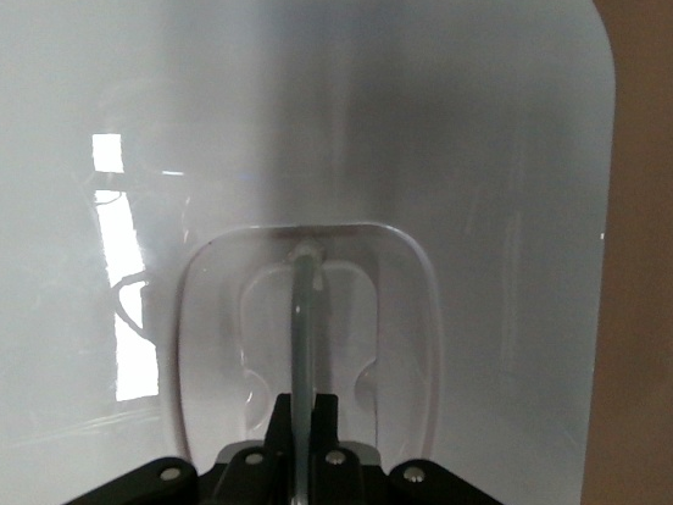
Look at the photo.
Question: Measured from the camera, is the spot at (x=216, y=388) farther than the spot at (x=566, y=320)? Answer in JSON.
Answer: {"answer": false}

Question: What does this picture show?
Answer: A black gripper is positioned around a narrow bar over a recessed panel in a glossy, pale grey surface, with a brown area along the right side.

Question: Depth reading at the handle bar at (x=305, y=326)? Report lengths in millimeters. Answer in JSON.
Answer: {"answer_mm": 204}

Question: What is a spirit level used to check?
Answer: A spirit level is used to check whether a surface is perfectly horizontal or vertical.

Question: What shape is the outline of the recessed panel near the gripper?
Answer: A rounded rectangle

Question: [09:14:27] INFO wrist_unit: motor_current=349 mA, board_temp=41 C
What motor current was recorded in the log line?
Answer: The recorded motor current was 349 mA.

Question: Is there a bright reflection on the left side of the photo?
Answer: Yes, there is.

